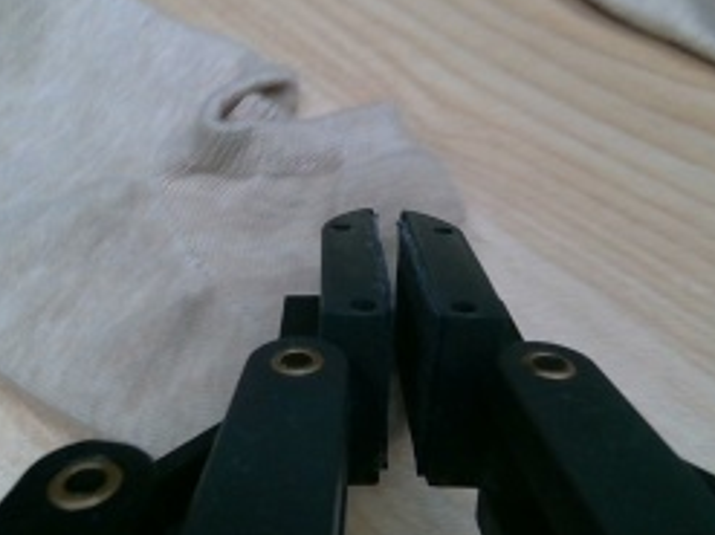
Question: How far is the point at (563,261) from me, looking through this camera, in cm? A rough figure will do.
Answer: 13

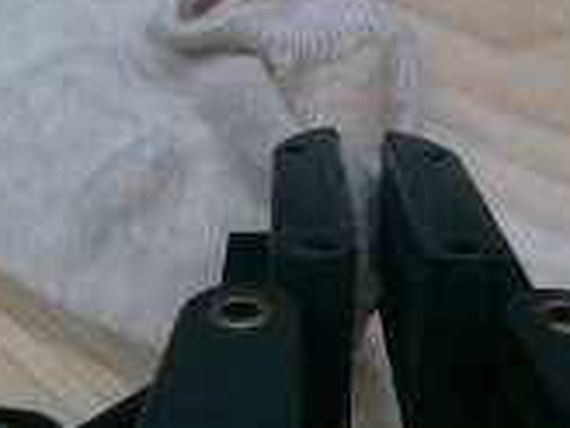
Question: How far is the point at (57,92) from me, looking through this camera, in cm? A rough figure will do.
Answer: 13

